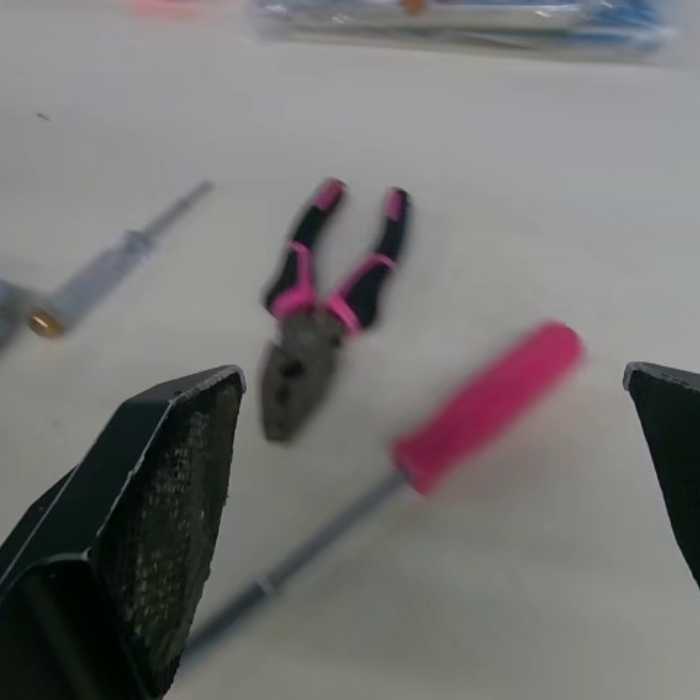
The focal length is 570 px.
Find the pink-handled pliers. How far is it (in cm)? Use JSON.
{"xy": [302, 358], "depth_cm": 23.1}
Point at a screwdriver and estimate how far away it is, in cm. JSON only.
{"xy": [66, 306], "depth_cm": 26.7}
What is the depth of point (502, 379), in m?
0.22
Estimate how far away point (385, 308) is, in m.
0.27
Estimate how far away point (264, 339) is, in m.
0.26
